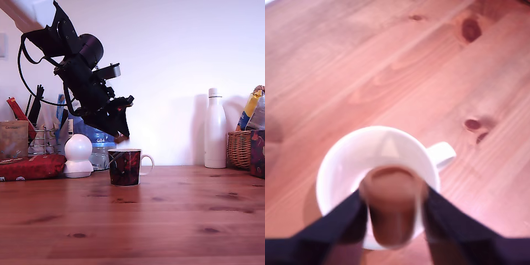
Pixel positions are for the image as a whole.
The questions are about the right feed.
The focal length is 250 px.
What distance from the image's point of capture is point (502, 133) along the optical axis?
27.2 centimetres

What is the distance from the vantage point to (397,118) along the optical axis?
0.271 meters

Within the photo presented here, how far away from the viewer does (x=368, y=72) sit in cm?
29.4

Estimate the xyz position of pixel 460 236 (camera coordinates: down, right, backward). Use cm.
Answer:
(3.2, 1.9, -7.7)

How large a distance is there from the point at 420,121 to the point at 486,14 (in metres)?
0.189

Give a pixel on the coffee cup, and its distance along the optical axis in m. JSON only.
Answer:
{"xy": [370, 160], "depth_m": 0.210}

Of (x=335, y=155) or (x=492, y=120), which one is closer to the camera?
(x=335, y=155)

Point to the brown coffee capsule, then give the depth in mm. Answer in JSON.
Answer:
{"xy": [392, 207], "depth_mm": 94}

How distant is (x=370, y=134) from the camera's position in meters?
0.179

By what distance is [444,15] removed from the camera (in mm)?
340

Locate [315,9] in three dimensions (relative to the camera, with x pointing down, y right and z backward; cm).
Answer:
(-16.4, -11.0, -33.0)

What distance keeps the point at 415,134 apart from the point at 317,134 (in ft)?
0.338

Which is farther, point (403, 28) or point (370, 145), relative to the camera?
point (403, 28)

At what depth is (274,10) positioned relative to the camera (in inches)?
12.80

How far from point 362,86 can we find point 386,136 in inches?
4.82

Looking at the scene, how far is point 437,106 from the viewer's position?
281 millimetres

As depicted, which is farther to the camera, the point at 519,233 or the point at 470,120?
the point at 470,120

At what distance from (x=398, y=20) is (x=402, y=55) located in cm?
5.9

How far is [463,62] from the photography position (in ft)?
1.014
